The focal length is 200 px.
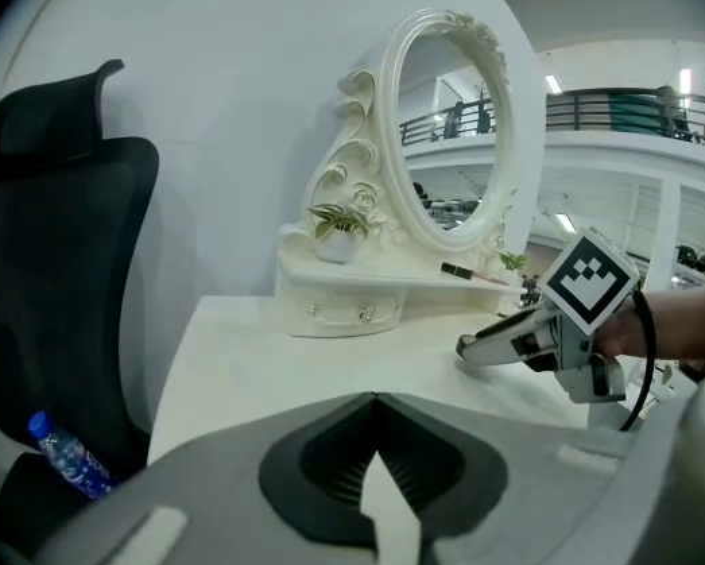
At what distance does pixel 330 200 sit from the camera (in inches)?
12.63

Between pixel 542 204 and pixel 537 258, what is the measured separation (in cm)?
159.6

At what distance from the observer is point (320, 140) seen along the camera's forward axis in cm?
34.8

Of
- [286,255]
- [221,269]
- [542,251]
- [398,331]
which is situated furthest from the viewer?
[542,251]

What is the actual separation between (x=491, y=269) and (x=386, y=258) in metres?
0.425

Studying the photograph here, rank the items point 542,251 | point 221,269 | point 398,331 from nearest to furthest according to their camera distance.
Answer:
point 398,331, point 221,269, point 542,251

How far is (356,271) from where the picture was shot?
0.254 m

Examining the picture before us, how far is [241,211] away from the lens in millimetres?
338

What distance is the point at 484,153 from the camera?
8.572 feet

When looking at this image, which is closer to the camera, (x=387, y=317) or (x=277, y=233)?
(x=387, y=317)

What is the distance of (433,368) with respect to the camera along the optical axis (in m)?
0.228

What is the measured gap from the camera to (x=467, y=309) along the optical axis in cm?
50.6

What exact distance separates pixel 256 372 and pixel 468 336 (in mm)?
250

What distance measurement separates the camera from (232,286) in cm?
36.6

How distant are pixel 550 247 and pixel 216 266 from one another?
241.16 inches

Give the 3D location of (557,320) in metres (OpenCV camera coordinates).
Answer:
(0.179, 0.032, 0.127)

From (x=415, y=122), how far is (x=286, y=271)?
5.591 metres

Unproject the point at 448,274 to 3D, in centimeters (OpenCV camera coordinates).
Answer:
(20.5, -1.9, 40.8)

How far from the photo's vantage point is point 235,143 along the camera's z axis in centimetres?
30.0

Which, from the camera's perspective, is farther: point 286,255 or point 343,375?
point 286,255

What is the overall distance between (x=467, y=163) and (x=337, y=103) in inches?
148.17

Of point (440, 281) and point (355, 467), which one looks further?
point (440, 281)

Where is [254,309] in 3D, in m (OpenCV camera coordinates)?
(-0.152, 0.040, 0.299)
